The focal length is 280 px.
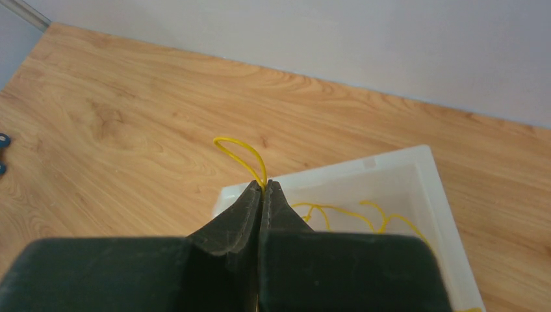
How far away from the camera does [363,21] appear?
0.203 m

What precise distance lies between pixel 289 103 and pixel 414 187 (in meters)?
0.175

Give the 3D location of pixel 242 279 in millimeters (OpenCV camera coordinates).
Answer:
(-8, 31, 68)

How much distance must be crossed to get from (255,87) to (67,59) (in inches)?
18.55

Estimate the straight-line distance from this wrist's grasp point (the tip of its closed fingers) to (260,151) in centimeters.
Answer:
15.5

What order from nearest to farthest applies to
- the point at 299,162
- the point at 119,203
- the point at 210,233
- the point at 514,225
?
the point at 210,233
the point at 514,225
the point at 299,162
the point at 119,203

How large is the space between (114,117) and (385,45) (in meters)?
0.398

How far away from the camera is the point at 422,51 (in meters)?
0.202

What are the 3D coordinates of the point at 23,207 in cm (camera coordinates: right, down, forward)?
(-39.5, 8.4, 43.6)

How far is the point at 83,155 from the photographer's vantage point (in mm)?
426

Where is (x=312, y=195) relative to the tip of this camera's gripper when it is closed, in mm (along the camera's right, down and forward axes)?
(35, 13, 56)

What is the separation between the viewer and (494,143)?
0.721 ft

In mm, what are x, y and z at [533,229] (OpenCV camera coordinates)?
(181, 52, 192)

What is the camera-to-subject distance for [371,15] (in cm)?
19.4

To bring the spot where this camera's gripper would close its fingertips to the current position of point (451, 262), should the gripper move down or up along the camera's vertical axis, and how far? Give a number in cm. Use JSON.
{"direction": "down", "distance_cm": 3.7}

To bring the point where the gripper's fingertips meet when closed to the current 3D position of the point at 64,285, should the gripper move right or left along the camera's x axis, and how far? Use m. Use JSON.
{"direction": "left", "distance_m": 0.017}

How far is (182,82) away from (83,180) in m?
0.204

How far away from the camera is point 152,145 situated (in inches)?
14.71

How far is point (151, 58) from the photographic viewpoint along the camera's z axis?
1.473 feet

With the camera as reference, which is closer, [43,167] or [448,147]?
[448,147]

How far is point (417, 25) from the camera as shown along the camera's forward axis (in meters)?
0.184

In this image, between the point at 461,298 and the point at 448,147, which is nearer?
the point at 461,298

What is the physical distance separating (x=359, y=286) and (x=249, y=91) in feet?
1.068

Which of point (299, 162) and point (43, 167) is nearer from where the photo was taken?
point (299, 162)

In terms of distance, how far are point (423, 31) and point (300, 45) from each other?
4.48 inches

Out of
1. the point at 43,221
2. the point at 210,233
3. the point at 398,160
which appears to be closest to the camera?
the point at 210,233

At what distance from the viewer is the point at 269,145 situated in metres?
0.301
